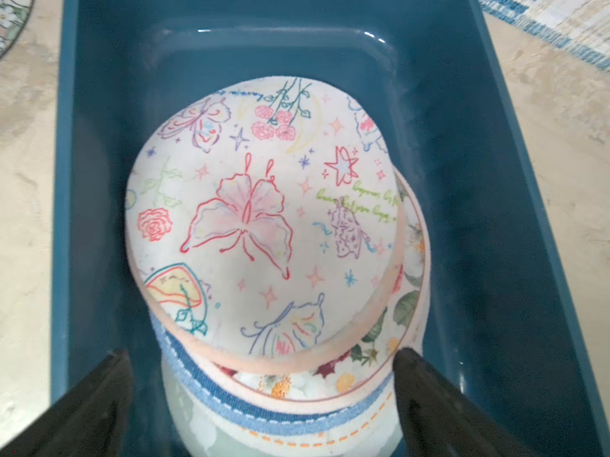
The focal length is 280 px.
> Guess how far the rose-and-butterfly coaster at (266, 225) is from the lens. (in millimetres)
approx. 171 millimeters
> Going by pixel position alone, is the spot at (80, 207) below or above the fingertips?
above
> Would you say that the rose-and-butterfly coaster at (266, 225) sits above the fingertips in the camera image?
yes
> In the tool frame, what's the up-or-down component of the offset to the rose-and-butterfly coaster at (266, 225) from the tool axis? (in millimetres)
up by 3 millimeters
